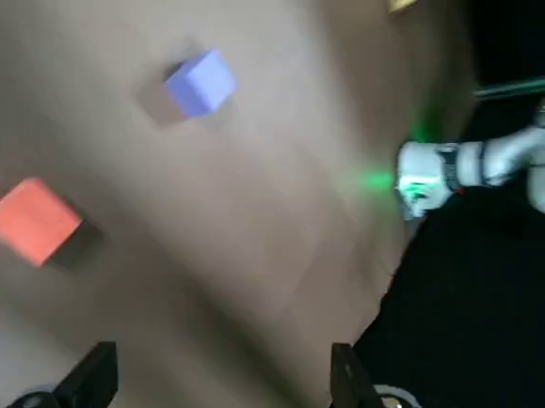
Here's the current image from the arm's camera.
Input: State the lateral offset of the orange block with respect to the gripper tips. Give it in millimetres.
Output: 205 millimetres left
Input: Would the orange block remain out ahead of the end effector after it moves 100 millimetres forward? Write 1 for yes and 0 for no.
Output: 1
